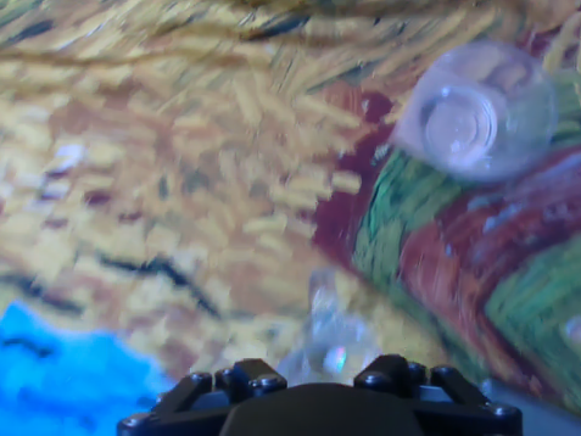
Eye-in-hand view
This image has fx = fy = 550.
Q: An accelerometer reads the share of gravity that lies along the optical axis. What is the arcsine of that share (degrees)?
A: about 83°
